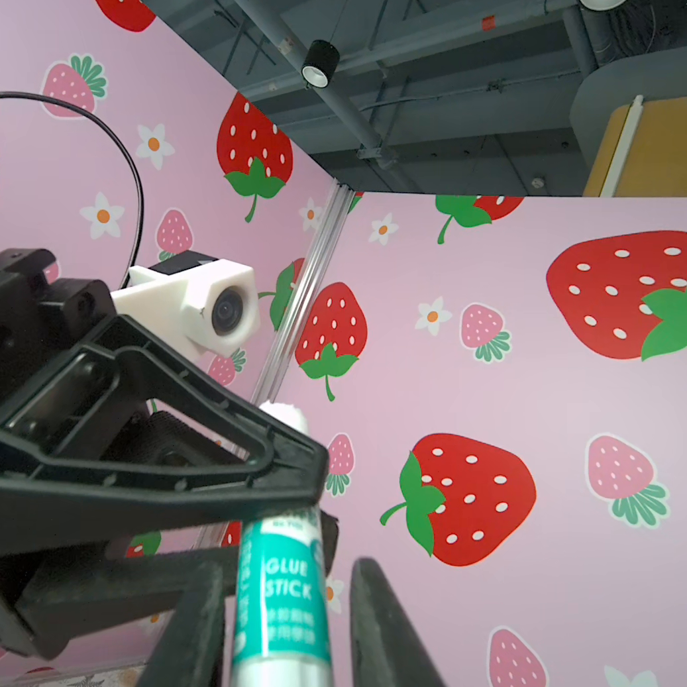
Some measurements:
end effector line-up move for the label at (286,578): Left by 0.0 inches, up by 0.5 inches
